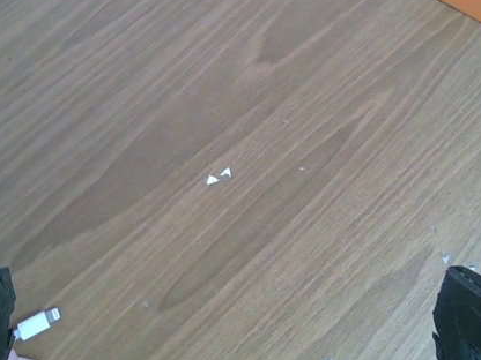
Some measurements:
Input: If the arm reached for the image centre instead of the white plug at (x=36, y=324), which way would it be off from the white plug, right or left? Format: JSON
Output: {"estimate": "right"}
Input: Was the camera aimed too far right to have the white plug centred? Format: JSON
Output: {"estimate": "yes"}
